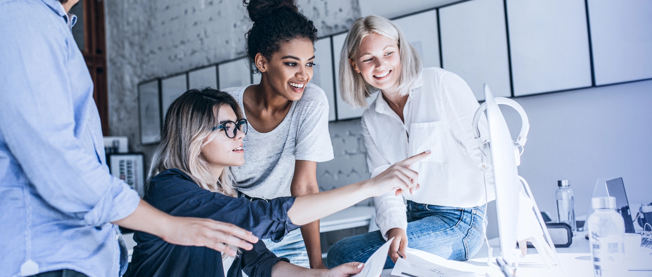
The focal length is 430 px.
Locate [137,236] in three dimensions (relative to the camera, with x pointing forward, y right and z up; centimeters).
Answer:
(123, -54, -28)

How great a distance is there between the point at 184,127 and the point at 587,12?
1.74 metres

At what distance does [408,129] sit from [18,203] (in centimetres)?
130

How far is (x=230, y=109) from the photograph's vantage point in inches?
58.0

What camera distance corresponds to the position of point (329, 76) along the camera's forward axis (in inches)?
112

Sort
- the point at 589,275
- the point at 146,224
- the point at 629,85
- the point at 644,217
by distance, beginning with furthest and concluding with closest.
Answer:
the point at 629,85 → the point at 644,217 → the point at 589,275 → the point at 146,224

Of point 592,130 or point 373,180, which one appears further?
point 592,130

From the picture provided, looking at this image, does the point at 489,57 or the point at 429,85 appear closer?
the point at 429,85

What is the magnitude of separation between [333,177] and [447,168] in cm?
136

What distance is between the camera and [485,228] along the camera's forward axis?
1.54 meters

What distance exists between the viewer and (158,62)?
420cm

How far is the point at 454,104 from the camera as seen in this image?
1.59 metres

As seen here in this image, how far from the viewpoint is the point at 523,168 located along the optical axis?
2.10 meters

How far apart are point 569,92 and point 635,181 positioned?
1.52 feet

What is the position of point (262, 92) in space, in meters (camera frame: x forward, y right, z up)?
(1.84, -0.27, 0.20)

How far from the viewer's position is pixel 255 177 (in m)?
1.85

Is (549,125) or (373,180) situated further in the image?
(549,125)

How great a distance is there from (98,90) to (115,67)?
1.13ft

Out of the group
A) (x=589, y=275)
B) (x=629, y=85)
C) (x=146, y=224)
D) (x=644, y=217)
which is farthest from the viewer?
(x=629, y=85)

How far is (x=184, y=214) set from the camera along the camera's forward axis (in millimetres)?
1112

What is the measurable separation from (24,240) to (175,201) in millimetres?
391

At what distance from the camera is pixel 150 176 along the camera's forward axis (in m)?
1.43

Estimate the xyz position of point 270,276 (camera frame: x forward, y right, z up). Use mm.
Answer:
(1271, -162, -405)
